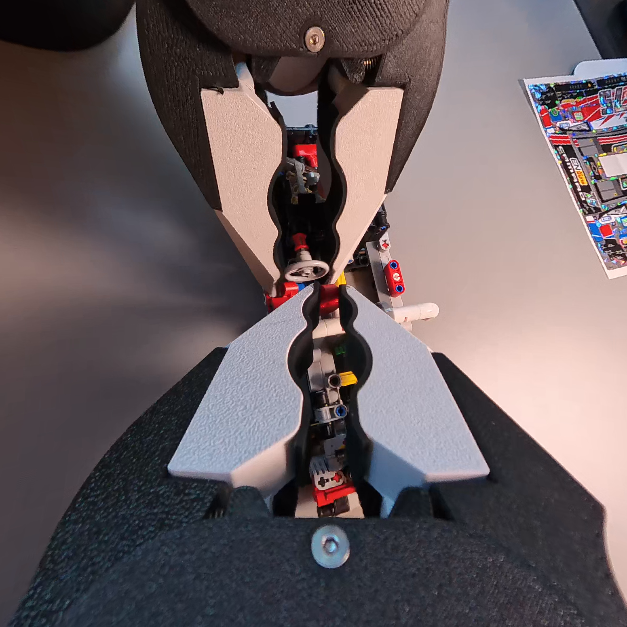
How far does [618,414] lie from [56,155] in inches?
16.75

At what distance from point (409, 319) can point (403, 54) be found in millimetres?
116

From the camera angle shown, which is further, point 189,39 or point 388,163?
point 388,163

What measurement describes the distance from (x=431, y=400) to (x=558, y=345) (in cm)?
22.7

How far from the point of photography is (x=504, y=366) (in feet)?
0.743

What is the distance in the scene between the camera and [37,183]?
203mm

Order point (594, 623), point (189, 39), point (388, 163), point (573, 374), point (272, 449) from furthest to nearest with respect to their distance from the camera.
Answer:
point (573, 374), point (388, 163), point (189, 39), point (272, 449), point (594, 623)

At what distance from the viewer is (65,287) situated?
19.2 centimetres

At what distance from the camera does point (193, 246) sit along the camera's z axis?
21.0 centimetres

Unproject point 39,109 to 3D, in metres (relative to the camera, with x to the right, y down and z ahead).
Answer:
(-0.168, -0.126, 0.215)

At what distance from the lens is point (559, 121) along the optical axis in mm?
299

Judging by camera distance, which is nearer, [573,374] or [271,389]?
[271,389]

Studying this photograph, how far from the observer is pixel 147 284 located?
19.9 centimetres

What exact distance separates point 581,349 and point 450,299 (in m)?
0.116

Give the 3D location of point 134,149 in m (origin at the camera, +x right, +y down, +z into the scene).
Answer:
(-0.114, -0.105, 0.219)

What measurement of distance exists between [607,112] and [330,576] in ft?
1.504

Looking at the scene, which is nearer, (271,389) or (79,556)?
(79,556)

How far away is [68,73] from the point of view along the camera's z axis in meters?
0.224

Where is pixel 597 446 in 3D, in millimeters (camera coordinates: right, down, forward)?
(207, 98, 223)

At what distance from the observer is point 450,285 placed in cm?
23.6

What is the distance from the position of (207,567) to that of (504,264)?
0.271 meters

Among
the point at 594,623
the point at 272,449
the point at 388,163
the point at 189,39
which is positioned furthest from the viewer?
the point at 388,163

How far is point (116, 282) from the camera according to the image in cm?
19.7
